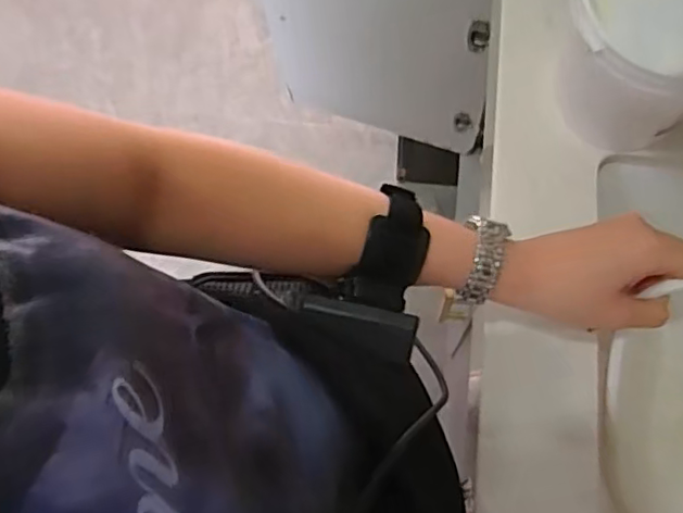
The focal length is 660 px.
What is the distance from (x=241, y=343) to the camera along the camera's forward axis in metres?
0.313

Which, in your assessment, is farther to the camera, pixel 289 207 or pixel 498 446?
pixel 498 446

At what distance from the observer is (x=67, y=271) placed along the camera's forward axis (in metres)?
0.222

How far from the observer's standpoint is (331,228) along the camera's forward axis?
36.6 cm

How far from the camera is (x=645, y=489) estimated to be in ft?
1.750

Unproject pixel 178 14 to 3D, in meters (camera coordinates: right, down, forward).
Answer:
(-0.387, -0.581, 1.601)

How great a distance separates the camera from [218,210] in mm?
349

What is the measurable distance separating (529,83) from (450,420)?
0.288 metres

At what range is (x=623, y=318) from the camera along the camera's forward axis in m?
0.392

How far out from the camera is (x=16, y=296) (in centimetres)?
20.3

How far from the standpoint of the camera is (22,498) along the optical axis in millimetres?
178

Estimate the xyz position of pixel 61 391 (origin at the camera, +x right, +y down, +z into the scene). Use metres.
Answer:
(-0.079, 0.038, 0.200)

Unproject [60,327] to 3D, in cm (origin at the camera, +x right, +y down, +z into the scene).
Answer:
(-8.4, 2.1, 20.8)

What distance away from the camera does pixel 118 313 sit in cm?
22.9

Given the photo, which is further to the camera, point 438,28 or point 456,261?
point 438,28

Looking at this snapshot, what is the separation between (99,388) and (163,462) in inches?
1.32

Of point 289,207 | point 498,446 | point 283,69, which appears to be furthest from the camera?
point 283,69

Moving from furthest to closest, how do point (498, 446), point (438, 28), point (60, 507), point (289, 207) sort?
point (438, 28) → point (498, 446) → point (289, 207) → point (60, 507)

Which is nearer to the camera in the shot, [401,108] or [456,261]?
[456,261]

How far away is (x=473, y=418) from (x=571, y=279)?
136mm

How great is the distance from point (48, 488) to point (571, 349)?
1.210 feet

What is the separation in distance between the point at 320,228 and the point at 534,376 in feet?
0.672

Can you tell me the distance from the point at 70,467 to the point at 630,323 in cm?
32.4
